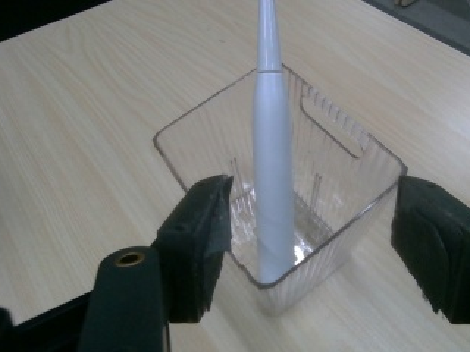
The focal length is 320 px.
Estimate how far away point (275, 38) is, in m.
0.185
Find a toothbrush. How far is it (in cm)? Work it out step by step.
Pixel: (270, 112)
Endpoints: (253, 141), (291, 140)
Apparent span = sqrt((291 - 253)**2 + (141 - 140)**2) = 38 px
True span ~ 2.3 cm
Depth = focal length * true span / apparent span = 320 * 2.3 / 38 = 19.4 cm
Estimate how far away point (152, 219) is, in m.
0.267
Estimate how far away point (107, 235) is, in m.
0.259
